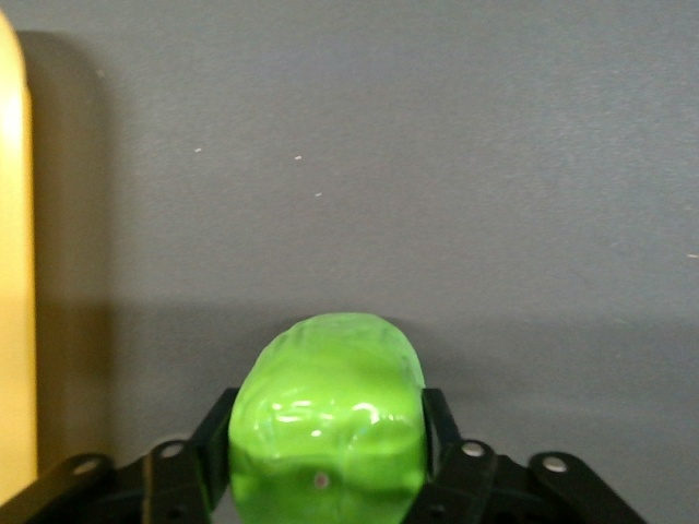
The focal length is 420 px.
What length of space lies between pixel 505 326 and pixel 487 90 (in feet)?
0.323

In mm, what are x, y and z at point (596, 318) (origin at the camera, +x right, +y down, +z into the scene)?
(102, 23, 175)

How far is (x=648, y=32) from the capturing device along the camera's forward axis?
0.167m

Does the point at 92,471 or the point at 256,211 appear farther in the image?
the point at 256,211

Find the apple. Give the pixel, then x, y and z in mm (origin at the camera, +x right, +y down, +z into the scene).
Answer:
[328,425], at (-7, 45, 117)

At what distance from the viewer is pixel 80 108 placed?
180 mm

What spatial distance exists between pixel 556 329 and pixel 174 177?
0.175 meters

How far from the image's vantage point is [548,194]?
173mm

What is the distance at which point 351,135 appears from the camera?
17.6 cm

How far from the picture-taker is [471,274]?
177mm

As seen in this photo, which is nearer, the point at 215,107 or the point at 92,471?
the point at 92,471

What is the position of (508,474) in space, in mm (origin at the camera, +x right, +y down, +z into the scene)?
(40, 55, 108)

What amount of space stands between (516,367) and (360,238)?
0.085m

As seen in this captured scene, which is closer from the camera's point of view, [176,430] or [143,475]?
[143,475]

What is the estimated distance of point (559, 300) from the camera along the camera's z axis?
6.92 inches

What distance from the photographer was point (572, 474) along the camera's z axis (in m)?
0.099

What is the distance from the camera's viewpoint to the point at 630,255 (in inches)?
6.81

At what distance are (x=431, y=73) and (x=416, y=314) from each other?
10.0cm
